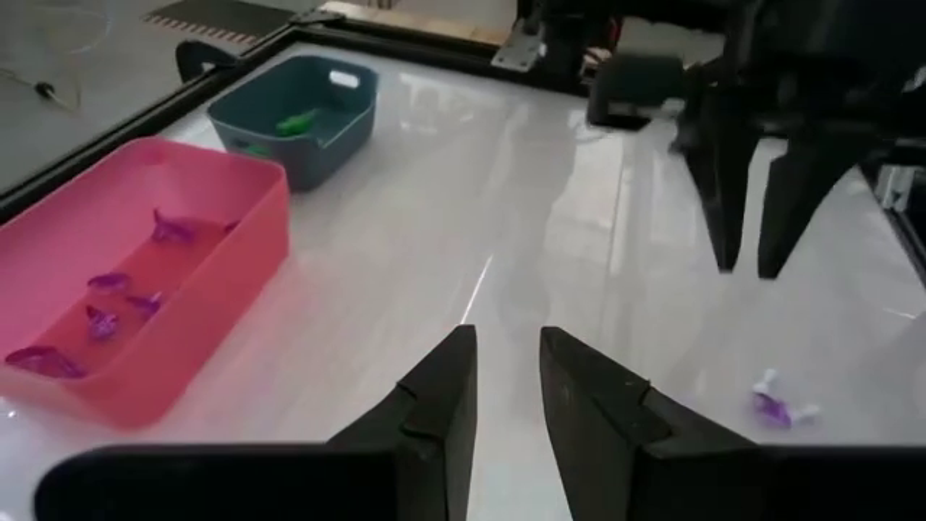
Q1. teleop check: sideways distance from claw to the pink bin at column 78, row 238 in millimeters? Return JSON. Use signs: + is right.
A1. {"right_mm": -269}

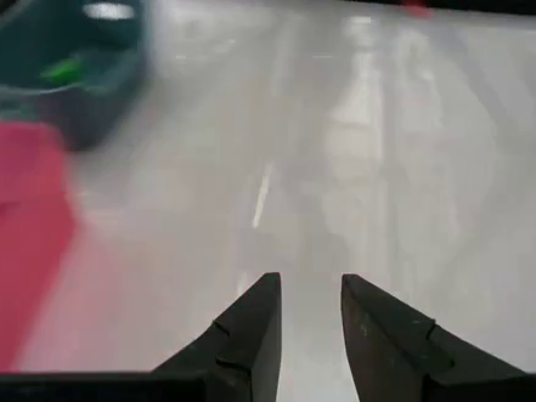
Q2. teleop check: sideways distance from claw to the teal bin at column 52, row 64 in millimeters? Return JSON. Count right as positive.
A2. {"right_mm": -215}

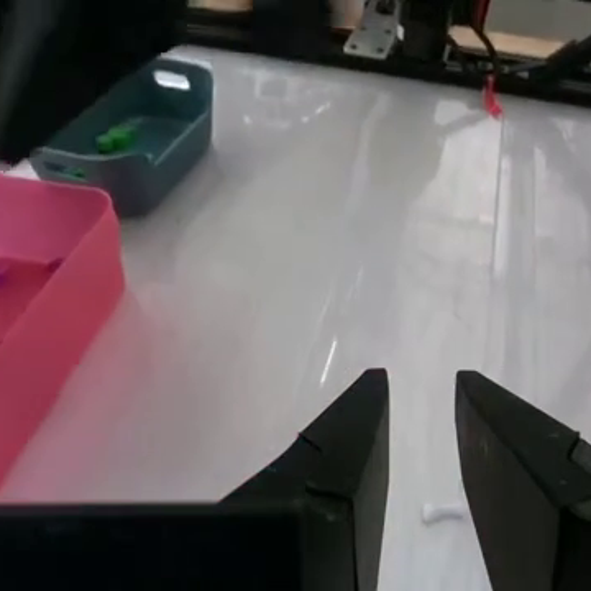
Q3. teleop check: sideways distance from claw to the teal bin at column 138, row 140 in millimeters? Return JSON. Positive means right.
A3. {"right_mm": -221}

